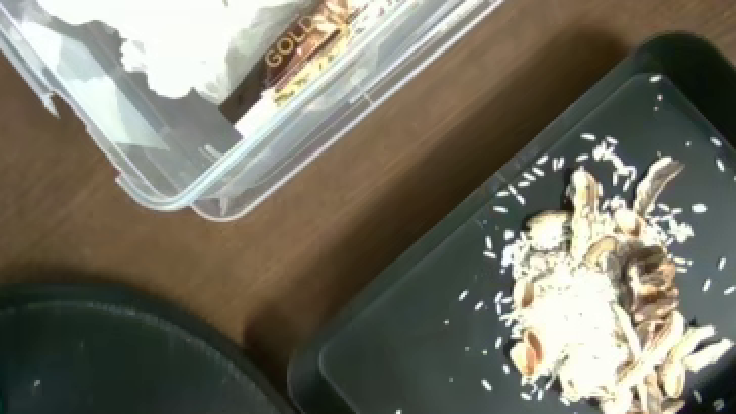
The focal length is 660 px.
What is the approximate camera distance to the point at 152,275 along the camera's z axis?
393mm

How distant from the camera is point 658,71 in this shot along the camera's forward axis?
0.357 meters

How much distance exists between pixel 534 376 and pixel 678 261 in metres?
0.098

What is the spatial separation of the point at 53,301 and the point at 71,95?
0.515ft

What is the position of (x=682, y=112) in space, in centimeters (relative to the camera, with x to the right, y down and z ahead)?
(16.7, -5.0, 35.8)

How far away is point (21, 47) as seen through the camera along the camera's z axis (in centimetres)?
29.7

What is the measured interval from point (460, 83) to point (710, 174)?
0.142 m

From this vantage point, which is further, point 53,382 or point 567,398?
point 53,382

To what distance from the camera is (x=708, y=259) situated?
352 millimetres

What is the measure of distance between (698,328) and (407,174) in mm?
177

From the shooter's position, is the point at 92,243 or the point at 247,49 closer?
the point at 247,49

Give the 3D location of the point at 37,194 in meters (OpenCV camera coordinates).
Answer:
(-0.207, -0.008, 0.404)

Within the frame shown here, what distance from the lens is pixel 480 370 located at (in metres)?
0.365

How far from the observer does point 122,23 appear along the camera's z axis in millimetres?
355

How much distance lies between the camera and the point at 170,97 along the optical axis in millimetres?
372

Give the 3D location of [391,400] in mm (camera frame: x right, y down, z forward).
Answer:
(13, 112, 370)

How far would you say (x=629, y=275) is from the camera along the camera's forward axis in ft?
1.126

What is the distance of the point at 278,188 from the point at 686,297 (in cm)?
23.3

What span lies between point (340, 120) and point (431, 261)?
0.096 meters

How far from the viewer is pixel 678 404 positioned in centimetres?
34.8
